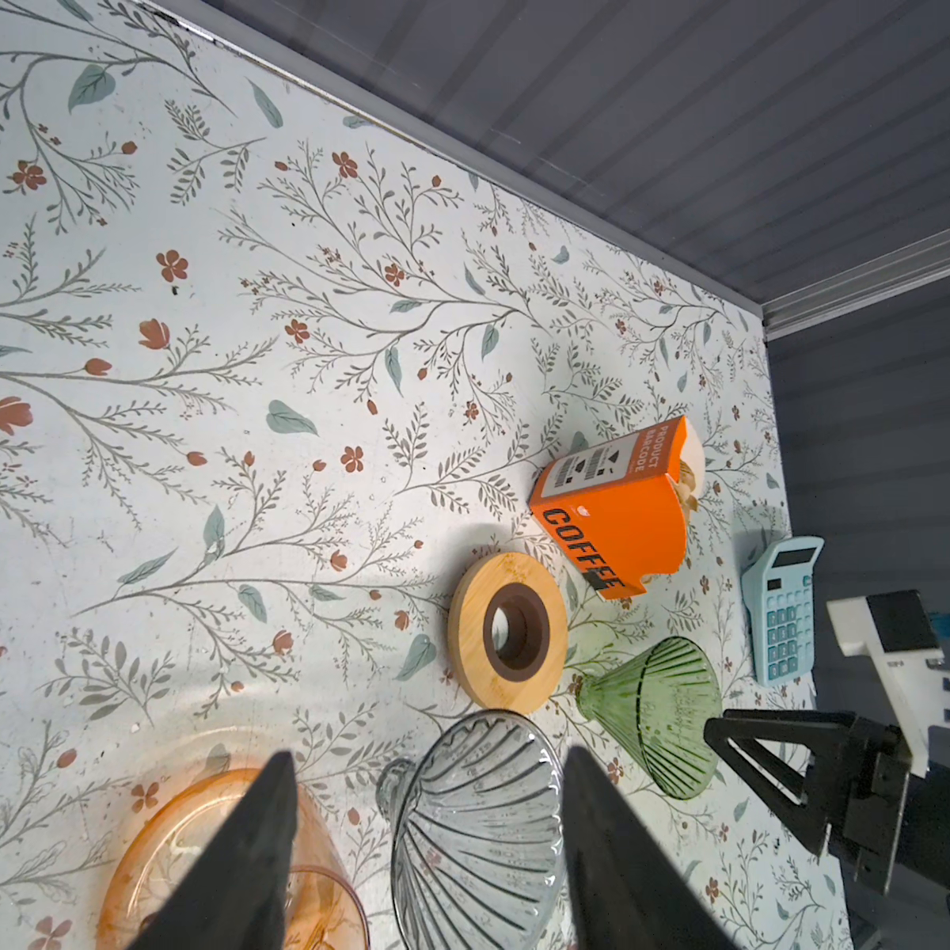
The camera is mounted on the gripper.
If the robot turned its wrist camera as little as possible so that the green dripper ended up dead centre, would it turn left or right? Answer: right
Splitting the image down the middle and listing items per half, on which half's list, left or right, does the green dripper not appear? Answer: left
